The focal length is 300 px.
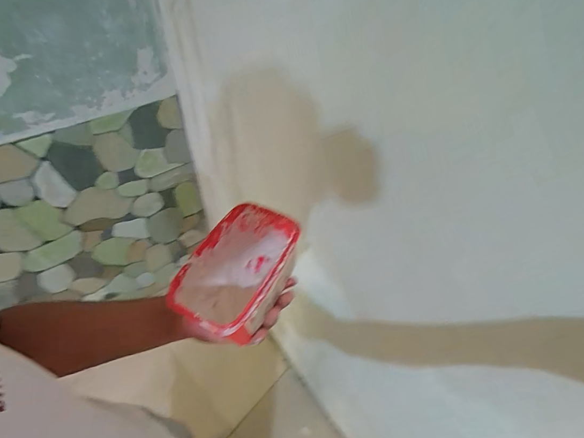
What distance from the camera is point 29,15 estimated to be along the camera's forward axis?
23.33 inches

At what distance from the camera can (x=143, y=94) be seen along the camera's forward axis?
2.861 ft

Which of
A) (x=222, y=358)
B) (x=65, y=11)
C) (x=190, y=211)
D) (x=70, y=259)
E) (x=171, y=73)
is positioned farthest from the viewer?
(x=222, y=358)

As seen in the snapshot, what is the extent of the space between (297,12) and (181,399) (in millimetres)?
1473

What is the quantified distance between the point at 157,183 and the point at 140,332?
0.82m

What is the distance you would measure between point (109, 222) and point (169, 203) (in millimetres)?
228

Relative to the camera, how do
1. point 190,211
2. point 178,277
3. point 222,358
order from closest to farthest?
point 178,277
point 190,211
point 222,358

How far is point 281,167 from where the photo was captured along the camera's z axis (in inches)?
45.76

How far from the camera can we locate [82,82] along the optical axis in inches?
28.97

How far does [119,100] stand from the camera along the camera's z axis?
2.724ft

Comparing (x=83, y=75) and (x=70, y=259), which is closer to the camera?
(x=83, y=75)

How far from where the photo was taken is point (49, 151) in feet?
2.63

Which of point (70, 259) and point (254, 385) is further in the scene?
point (254, 385)

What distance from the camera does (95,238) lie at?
42.03 inches

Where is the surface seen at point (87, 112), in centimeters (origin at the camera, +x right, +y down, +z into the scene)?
(-54.7, -28.4, 79.6)

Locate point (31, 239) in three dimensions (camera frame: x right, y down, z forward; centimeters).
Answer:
(-80.4, 6.1, 92.1)

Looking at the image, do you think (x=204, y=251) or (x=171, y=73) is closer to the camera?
(x=204, y=251)

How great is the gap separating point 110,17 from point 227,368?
1.36 metres

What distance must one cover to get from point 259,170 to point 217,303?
2.828 feet

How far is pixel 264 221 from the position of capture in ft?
1.36

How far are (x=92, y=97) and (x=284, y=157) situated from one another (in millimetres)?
608

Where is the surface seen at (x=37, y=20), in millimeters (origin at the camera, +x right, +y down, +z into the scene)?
(-520, -406, 606)

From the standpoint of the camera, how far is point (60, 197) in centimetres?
89.4
